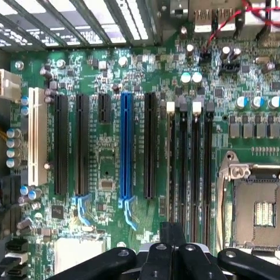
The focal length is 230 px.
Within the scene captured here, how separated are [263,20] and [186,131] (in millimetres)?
98

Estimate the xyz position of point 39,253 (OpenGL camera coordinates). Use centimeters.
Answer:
(-9.5, -10.8, -22.0)

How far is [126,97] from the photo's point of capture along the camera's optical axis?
19.8cm

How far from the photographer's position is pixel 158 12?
175mm

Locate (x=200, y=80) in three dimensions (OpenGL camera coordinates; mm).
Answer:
(49, 49, -186)

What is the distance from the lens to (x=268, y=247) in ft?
0.597

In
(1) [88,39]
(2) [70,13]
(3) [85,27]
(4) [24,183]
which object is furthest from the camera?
(4) [24,183]

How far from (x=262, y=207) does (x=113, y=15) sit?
18.6 cm

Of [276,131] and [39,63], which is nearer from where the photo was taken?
[276,131]

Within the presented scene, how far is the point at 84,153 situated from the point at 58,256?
0.313ft

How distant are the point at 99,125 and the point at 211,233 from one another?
13.6cm

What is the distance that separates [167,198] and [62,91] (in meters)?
0.137

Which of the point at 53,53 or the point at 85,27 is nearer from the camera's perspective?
the point at 85,27

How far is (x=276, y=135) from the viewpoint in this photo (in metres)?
0.177

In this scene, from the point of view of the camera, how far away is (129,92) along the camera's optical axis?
0.200 metres

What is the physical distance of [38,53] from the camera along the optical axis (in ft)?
0.722

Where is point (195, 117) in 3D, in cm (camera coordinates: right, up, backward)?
(4.5, 1.8, -18.4)

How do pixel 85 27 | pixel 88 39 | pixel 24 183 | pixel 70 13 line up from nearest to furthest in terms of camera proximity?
pixel 70 13 < pixel 85 27 < pixel 88 39 < pixel 24 183

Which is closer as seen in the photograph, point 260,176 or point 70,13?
point 70,13

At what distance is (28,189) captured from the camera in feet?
0.700

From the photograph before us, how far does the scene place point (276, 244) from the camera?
7.12 inches

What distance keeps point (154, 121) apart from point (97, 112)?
0.052 m

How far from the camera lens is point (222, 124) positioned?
19.1 centimetres
